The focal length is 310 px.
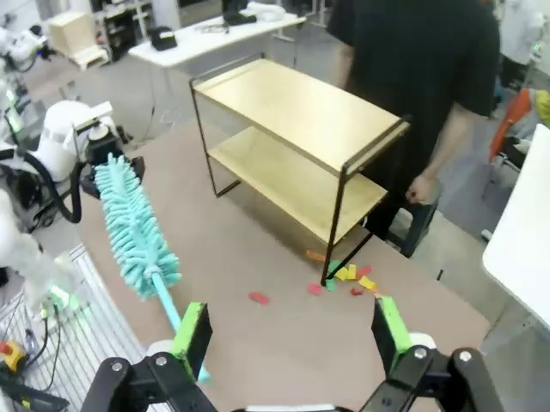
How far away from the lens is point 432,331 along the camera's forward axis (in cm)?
59.6

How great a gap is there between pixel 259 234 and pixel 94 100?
3423 mm

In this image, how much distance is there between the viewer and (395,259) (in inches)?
28.42

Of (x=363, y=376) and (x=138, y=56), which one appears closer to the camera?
(x=363, y=376)

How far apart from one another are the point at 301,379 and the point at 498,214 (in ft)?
6.959

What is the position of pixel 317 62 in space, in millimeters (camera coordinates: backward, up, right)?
(-3420, 1834, 536)

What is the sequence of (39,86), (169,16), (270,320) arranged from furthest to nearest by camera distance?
(169,16) > (39,86) > (270,320)

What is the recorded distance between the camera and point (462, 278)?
1.551 metres

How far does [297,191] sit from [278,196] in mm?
42

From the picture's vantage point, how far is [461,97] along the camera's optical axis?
0.680 meters

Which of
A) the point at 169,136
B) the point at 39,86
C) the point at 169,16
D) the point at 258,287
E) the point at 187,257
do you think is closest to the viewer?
the point at 258,287

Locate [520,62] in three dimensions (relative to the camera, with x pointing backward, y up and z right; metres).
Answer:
(-2.187, 1.578, 2.569)

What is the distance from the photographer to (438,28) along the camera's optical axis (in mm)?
569

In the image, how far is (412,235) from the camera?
152.6cm

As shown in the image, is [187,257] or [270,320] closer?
[270,320]

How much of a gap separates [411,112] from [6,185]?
8.195 feet

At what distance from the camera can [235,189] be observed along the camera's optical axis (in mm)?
891

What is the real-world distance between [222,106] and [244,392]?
0.568m

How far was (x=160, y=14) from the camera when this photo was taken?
13.546 feet

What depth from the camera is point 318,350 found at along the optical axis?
0.597 meters

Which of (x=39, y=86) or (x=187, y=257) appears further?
(x=39, y=86)

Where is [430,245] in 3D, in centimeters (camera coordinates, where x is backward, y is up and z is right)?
(-171.2, -19.5, 95.1)

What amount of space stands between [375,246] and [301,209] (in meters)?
0.251
